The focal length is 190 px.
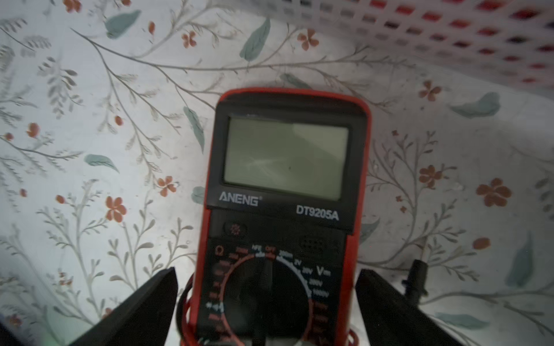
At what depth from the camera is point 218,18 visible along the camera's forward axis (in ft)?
0.47

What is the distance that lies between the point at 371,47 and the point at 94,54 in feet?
0.69

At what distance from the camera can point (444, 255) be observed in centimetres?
12.1

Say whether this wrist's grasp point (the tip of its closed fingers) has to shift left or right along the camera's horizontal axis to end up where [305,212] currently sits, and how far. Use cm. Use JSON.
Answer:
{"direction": "right", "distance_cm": 1.8}

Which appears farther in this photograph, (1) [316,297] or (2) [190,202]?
(2) [190,202]

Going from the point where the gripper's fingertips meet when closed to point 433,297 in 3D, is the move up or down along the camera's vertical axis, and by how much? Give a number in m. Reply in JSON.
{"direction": "down", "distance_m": 0.024}

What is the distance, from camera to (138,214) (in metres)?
0.15

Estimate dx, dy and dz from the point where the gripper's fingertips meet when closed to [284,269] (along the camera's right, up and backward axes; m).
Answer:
(0.007, 0.004, -0.003)

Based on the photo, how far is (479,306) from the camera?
118mm

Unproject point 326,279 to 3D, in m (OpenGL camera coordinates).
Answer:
(0.029, -0.051, -0.096)

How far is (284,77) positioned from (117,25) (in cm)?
14.0

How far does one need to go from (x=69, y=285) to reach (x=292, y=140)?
0.20 meters

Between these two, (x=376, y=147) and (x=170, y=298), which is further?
(x=376, y=147)

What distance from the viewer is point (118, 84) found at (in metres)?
0.15

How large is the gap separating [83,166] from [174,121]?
83mm

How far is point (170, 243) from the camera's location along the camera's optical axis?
5.58 inches

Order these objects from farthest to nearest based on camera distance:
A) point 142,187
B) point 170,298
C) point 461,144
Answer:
point 142,187
point 461,144
point 170,298

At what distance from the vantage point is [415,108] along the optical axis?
125 mm

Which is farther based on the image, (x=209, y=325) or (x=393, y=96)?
(x=393, y=96)

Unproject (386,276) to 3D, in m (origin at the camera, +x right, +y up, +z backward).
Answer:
(0.076, -0.064, -0.125)

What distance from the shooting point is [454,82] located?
122 millimetres

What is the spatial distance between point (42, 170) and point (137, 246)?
0.10 meters

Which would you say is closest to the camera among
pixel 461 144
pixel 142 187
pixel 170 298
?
pixel 170 298

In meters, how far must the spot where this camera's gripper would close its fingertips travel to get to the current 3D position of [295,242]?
0.02

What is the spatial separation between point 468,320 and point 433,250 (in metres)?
0.04

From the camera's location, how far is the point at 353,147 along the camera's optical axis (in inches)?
3.79

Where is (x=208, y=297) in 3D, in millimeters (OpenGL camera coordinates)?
(-32, -63, -103)
